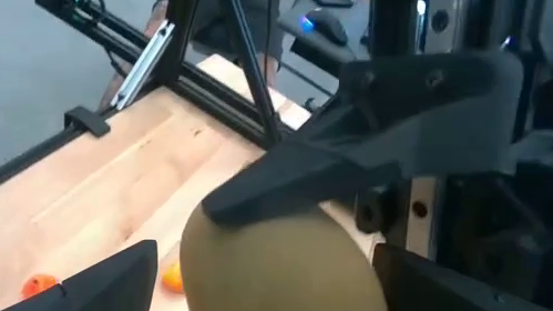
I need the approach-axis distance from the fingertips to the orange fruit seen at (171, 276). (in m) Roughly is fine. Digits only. 0.23
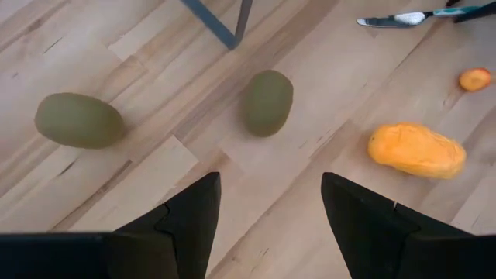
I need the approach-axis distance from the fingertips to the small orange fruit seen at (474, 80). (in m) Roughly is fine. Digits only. 0.23
